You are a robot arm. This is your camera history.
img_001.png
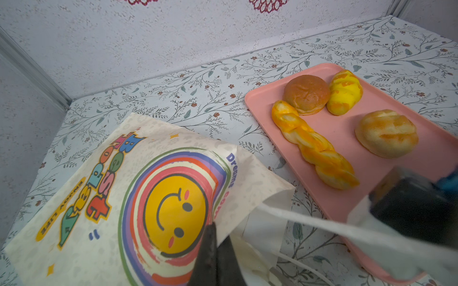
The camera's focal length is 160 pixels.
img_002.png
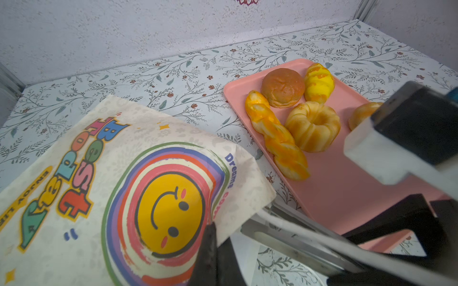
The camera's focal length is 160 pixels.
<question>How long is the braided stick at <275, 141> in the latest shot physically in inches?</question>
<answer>7.5</answer>
